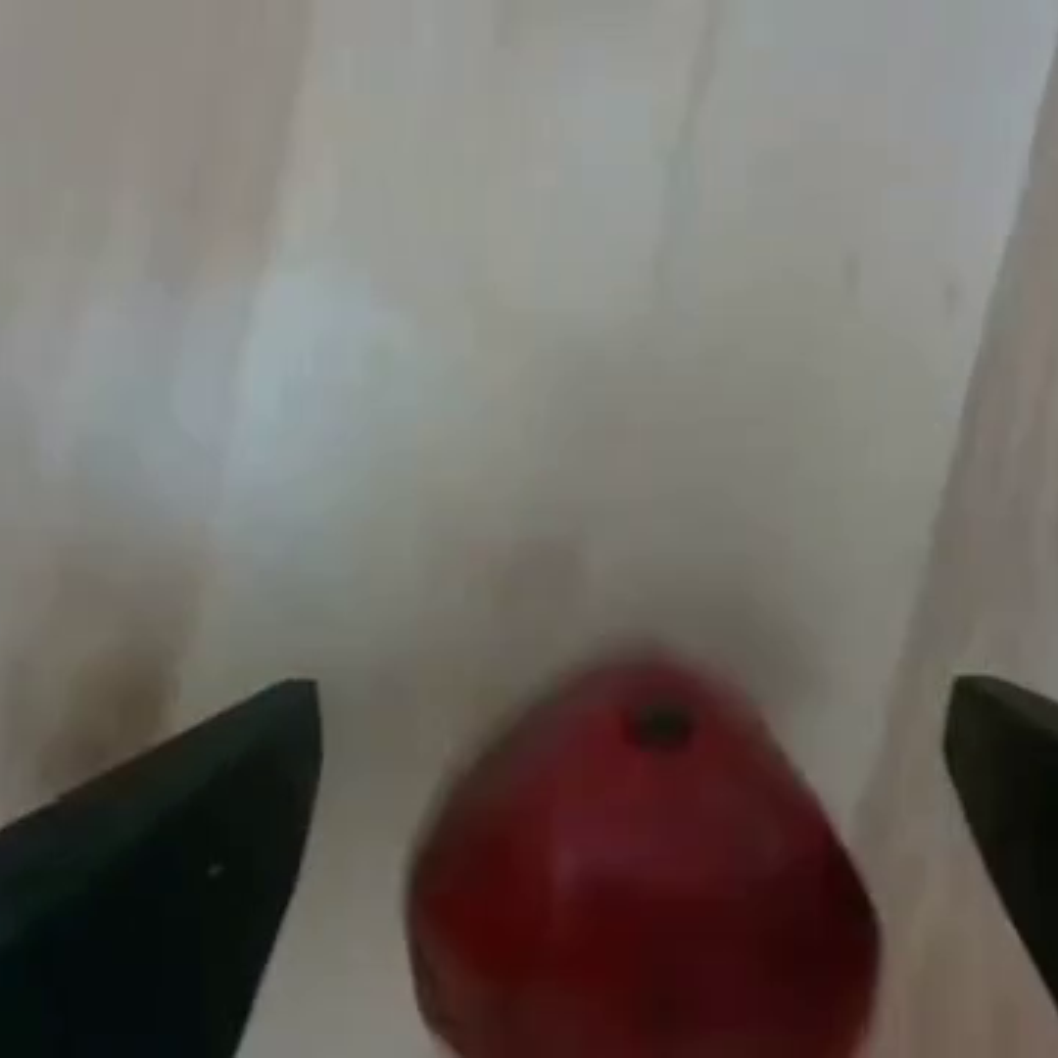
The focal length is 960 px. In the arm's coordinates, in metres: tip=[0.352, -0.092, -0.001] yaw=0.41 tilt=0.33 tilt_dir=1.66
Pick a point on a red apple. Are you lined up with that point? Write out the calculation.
Red apple: at (642, 856)
Where the gripper would land: (652, 703)
Gap right in the image ≈ -0.005 m
Gap up in the image ≈ -0.010 m
Image right, in the arm's axes = (cos(yaw), sin(yaw)) = (cos(0.41), sin(0.41)) = (0.917, 0.399)
Image up, in the arm's axes = (-sin(yaw), cos(yaw)) = (-0.399, 0.917)
Move = gap right · image right + gap up · image up = -0.005 · (0.917, 0.399) + (-0.010) · (-0.399, 0.917) = (-0.001, -0.011) m
New position = tip + move = (0.352, -0.092) + (-0.001, -0.011) = (0.351, -0.103) m
Length of the move = √((-0.001)² + (-0.011)²) = 0.011 m
Lined up (within 0.02 m)? 0.011 < 0.02, so yes
